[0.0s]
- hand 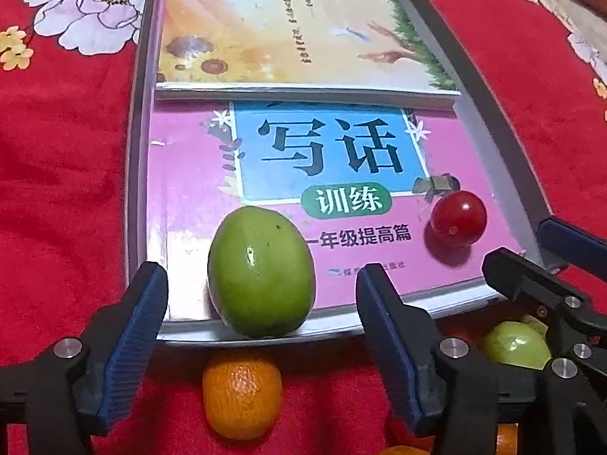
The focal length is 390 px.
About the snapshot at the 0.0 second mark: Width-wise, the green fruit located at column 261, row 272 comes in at 4.2 centimeters.
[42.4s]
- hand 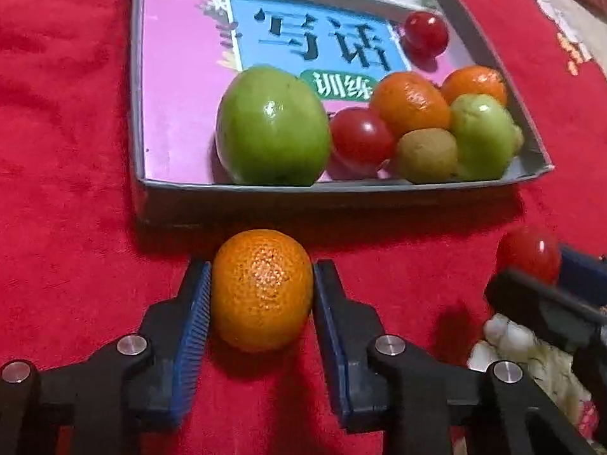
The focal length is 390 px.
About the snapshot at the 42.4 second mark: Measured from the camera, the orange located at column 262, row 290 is 10.6 centimeters away.
